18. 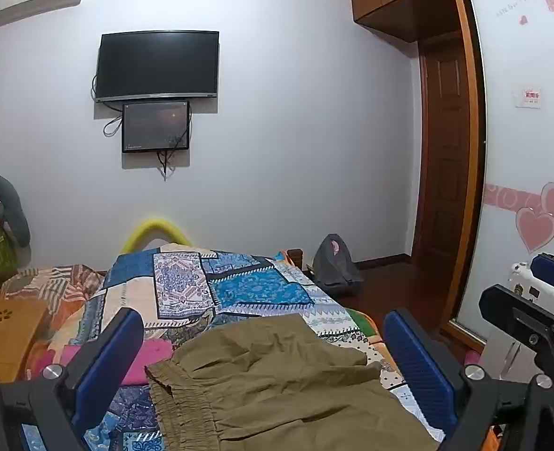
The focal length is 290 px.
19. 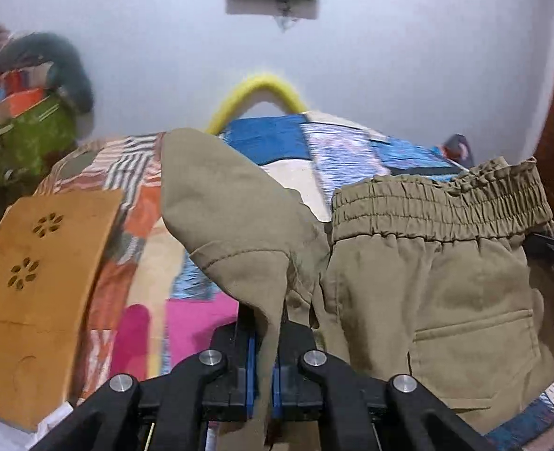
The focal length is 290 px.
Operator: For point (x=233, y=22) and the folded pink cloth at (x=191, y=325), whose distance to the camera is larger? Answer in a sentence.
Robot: In terms of distance to the camera, between point (x=233, y=22) and the folded pink cloth at (x=191, y=325) the larger belongs to point (x=233, y=22).
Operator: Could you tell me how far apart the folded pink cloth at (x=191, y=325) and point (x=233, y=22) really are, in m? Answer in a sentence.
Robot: As the crow flies, the folded pink cloth at (x=191, y=325) to point (x=233, y=22) is 1.29 metres.
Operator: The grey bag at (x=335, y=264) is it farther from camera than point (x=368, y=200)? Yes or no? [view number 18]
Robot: No.
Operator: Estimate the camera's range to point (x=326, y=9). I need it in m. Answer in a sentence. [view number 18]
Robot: In camera coordinates, point (x=326, y=9) has a depth of 1.74 metres.
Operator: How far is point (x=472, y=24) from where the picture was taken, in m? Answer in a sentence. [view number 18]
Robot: The camera is separated from point (x=472, y=24) by 0.97 metres.
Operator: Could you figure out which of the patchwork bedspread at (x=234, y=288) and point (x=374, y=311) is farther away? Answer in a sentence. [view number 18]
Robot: Comparing point (x=374, y=311) and the patchwork bedspread at (x=234, y=288), the more distant object is point (x=374, y=311).
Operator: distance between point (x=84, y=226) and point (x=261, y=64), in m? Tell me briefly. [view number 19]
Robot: Straight-line distance, point (x=84, y=226) to point (x=261, y=64): 1.11 metres.
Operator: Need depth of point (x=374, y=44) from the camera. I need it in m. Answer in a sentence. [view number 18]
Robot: Point (x=374, y=44) sits 1.97 metres from the camera.
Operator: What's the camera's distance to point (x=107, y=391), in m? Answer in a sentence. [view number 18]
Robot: Point (x=107, y=391) has a depth from the camera of 0.07 metres.
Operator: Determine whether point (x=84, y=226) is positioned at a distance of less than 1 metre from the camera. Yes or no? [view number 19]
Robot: Yes.
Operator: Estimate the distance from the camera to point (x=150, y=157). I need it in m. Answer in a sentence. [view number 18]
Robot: Point (x=150, y=157) is at a depth of 1.59 metres.
